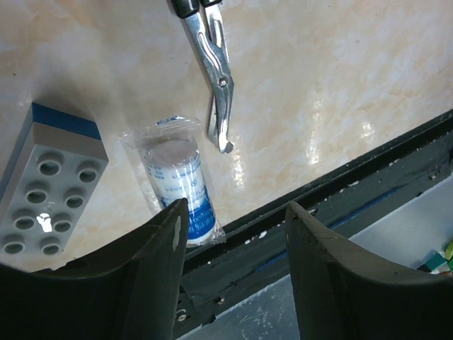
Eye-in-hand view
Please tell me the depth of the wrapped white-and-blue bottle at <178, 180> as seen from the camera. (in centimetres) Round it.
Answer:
I'd estimate 19 cm.
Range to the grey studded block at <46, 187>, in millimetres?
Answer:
135 mm.
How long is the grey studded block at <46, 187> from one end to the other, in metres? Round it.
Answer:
That's around 0.07 m.
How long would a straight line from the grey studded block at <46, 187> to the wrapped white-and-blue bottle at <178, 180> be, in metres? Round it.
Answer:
It comes to 0.07 m.
